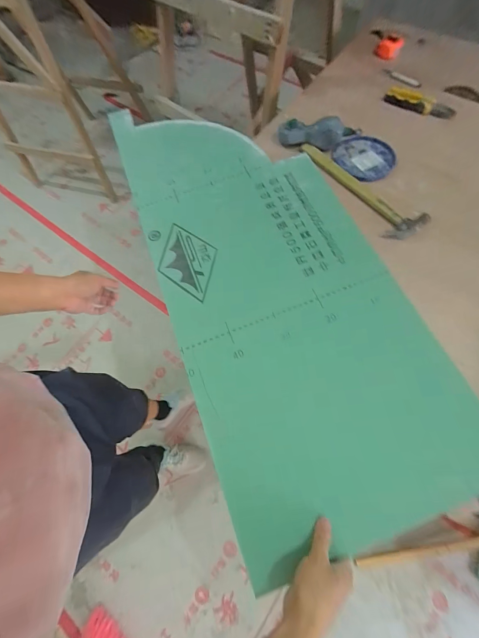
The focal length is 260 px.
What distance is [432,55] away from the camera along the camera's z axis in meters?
0.994

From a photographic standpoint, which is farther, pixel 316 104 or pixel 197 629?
pixel 197 629

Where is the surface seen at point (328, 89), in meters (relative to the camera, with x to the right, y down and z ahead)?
(0.275, -0.713, 0.815)

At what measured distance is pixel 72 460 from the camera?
324mm

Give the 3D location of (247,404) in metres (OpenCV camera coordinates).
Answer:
(0.016, 0.176, 0.546)

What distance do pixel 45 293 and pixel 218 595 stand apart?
1.206 meters

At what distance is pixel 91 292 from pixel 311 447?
50.9cm

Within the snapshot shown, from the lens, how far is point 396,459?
482 mm

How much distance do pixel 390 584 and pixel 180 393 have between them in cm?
100.8

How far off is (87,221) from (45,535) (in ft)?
5.551

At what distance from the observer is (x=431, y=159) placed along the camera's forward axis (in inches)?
27.58

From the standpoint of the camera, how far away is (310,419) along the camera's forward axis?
1.770 feet

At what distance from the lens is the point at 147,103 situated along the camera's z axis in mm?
1755

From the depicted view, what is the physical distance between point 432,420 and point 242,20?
1.151 m

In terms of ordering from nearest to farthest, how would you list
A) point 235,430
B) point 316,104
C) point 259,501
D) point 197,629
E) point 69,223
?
point 259,501 → point 235,430 → point 316,104 → point 197,629 → point 69,223

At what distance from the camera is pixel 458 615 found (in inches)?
36.27

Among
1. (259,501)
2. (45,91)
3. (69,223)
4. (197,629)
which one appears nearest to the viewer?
(259,501)

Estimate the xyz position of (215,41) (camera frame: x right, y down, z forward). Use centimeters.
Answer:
(-18.1, -208.8, 196.9)

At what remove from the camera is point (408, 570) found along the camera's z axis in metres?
0.940

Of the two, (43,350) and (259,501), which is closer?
(259,501)

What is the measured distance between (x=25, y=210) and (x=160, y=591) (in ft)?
6.853

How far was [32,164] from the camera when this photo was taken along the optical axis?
1742 mm

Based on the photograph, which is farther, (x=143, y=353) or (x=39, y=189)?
(x=39, y=189)
